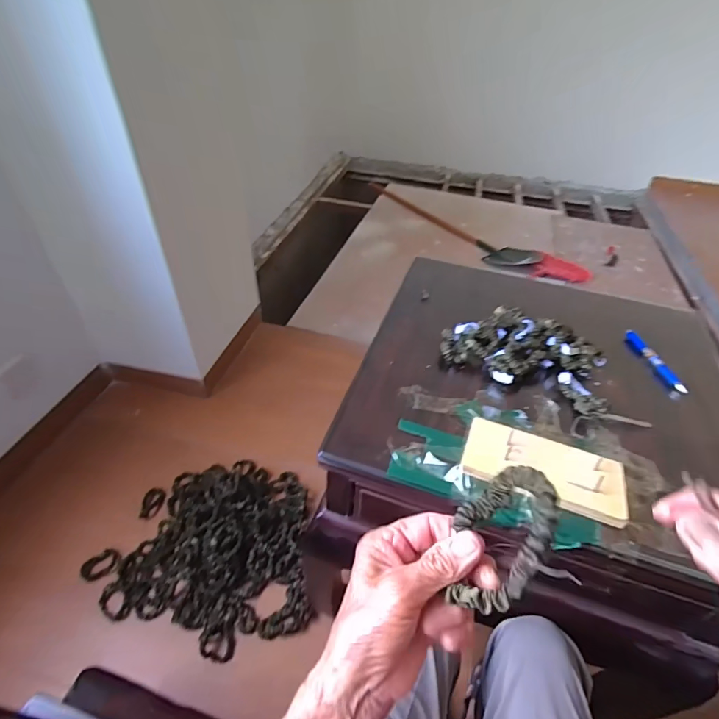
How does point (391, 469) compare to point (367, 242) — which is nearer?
point (391, 469)

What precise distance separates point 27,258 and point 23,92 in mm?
492

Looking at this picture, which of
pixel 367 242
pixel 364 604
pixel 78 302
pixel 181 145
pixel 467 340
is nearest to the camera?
pixel 364 604

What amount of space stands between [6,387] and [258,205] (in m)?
1.611

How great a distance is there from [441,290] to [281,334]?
92.6cm

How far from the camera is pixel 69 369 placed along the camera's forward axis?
1314mm

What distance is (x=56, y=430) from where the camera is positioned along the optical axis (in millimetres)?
1257

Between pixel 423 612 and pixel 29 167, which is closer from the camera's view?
pixel 423 612

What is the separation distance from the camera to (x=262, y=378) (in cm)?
155.3

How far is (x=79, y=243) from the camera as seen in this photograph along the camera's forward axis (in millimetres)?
1343

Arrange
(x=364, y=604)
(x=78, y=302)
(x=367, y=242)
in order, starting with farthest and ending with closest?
(x=367, y=242)
(x=78, y=302)
(x=364, y=604)

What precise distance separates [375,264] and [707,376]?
1.841 meters

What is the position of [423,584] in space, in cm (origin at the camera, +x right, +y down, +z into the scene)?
(3.7, 13.0, 24.0)

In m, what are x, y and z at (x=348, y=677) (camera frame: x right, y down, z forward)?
(-0.006, 0.174, 0.228)

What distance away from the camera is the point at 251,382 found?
1525 mm

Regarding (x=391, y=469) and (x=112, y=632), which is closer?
(x=391, y=469)

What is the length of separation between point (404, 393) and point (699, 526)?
16.59 inches

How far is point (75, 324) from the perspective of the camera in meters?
1.321

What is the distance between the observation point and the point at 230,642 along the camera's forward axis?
2.966ft

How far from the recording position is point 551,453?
1.723 feet

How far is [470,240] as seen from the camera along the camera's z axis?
245.0 cm

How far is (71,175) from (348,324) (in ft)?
4.231

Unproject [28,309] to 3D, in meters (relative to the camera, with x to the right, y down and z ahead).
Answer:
(-0.874, -0.131, 1.099)
